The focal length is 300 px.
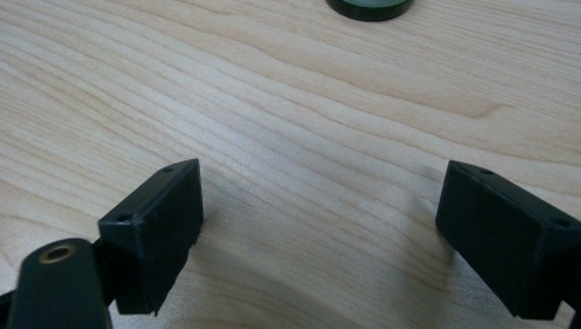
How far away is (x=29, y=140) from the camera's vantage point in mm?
117

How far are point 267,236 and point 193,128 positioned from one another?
0.054 metres

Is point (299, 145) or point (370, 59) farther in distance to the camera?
point (370, 59)

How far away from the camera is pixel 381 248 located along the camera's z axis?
0.097 metres

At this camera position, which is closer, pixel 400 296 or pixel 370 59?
pixel 400 296

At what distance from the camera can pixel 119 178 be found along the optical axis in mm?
109

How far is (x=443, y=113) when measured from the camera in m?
0.122

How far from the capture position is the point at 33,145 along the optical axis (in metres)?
0.116

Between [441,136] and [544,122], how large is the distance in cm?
4.4

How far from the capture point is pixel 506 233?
0.214ft

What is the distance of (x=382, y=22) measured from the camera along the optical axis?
14.8 centimetres

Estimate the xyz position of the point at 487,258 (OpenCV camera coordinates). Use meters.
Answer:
(0.047, 0.023, 0.071)

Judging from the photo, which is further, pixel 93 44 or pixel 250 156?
pixel 93 44

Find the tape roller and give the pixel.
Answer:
[370,7]

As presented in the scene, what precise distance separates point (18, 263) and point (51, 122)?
0.186 ft

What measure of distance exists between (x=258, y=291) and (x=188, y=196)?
3.7 centimetres

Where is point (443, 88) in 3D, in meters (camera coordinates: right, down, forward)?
(0.066, -0.033, 0.128)

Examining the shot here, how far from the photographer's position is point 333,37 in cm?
14.3
